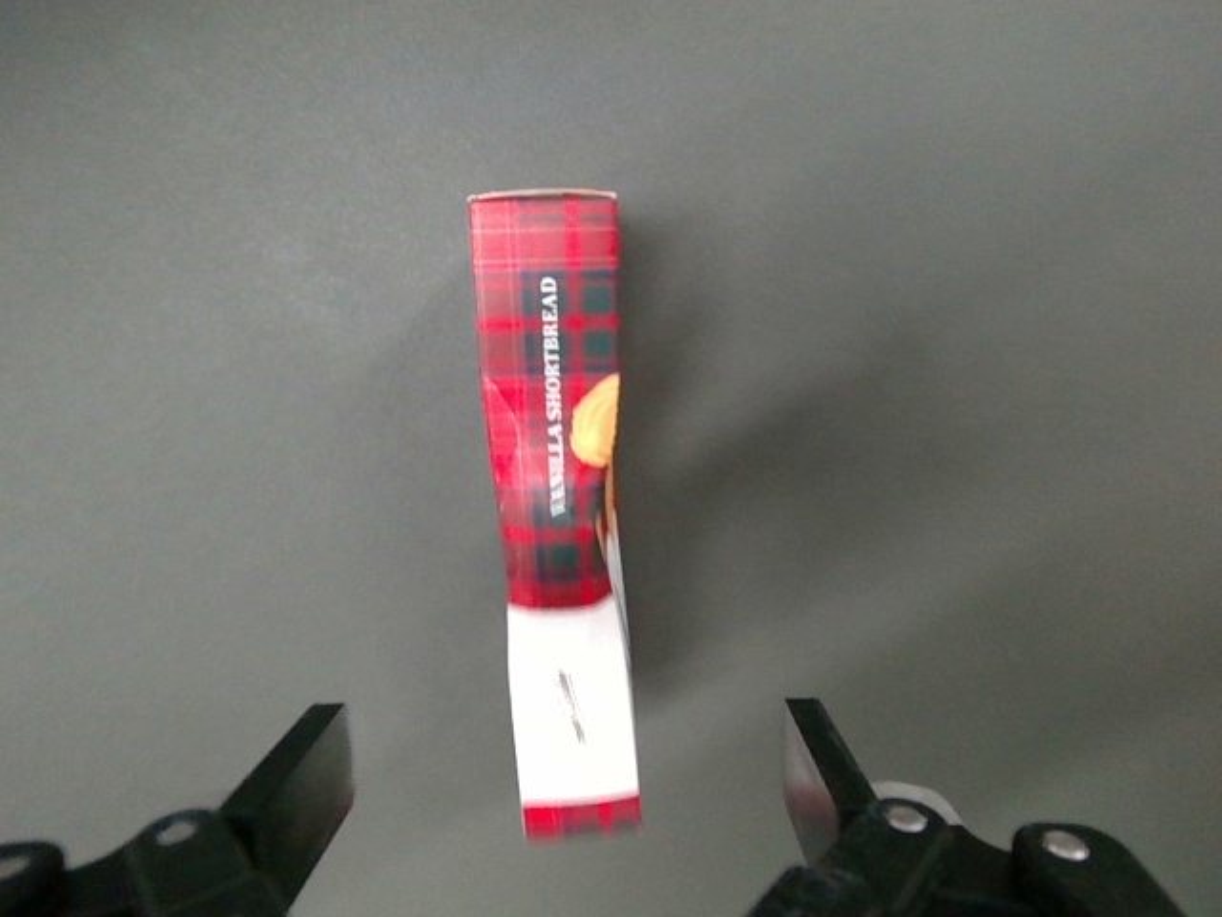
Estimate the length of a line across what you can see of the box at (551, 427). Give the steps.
Actual size: about 20.4 cm
Edge pixels: (542, 192), (567, 832)
Apparent size = sqrt((567 - 542)^2 + (832 - 192)^2) = 640 px
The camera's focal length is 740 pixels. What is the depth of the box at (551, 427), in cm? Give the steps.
Depth = focal length * actual size / apparent size = 740 * 20.4 / 640 = 23.6 cm
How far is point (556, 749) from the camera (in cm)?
24.1
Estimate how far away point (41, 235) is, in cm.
28.6
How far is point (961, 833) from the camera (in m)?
0.107
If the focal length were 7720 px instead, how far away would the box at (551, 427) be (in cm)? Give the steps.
Depth = focal length * actual size / apparent size = 7720 * 20.4 / 640 = 246.1 cm
